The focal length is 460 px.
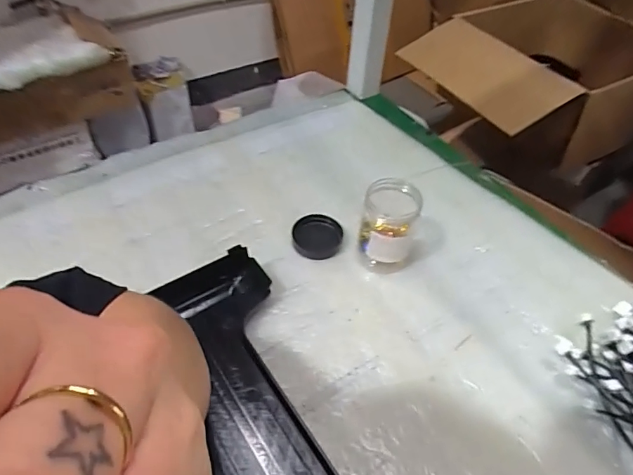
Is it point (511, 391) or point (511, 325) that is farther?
point (511, 325)

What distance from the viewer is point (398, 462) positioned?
381 mm

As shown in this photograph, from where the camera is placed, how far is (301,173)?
0.62 m

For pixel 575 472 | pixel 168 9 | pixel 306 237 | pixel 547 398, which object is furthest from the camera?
pixel 168 9

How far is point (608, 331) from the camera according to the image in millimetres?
439

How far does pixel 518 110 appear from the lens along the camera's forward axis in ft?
4.14

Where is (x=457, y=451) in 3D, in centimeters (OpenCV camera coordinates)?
(11.8, 17.9, 38.9)

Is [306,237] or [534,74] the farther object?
[534,74]

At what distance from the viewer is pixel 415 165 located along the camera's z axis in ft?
2.07

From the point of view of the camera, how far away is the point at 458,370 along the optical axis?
438 millimetres

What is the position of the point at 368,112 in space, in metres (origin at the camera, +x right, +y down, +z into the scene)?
(0.082, -0.197, 0.730)

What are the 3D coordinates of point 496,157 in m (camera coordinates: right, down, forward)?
(0.602, -0.269, 1.555)

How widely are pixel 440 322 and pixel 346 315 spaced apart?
9.6 centimetres

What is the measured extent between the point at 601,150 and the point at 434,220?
1.20m

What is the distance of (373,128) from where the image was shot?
2.259ft

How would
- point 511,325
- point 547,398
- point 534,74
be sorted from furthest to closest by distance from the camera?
point 534,74 > point 511,325 > point 547,398

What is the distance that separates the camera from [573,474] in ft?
1.25

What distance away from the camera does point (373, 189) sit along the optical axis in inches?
19.18

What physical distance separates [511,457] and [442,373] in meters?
0.09

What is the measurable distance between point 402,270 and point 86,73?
1296mm

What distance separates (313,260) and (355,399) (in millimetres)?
161

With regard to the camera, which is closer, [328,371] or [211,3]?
[328,371]

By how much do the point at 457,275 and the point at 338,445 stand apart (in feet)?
0.76
